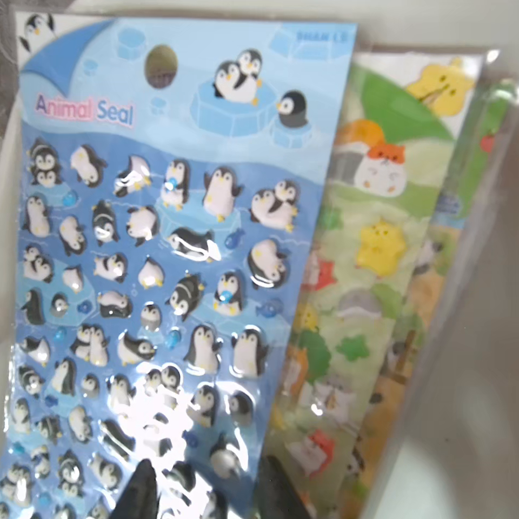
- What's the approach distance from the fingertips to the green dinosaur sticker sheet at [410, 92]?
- 24mm
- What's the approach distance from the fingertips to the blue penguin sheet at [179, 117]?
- 42mm
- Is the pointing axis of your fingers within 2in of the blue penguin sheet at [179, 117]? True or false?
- false
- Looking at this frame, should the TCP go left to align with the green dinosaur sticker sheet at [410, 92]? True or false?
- false
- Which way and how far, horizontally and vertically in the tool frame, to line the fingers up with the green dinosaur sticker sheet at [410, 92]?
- 41mm right, then 86mm up
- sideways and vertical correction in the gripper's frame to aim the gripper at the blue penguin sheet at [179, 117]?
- 10mm left, then 79mm up
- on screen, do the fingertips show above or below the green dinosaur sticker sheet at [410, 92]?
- below
